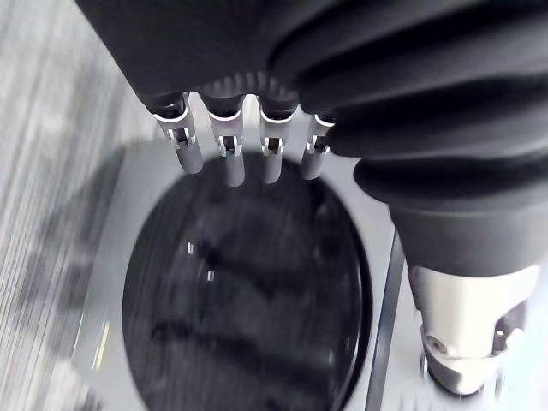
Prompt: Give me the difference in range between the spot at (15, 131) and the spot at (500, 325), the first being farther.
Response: 33 cm

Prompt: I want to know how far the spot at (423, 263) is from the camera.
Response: 13 cm

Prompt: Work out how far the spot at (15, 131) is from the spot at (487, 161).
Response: 72 cm

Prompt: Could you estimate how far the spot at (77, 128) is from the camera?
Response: 58 cm

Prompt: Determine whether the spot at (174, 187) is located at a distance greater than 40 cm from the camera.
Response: Yep

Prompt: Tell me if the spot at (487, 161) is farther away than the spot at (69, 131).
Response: Nope

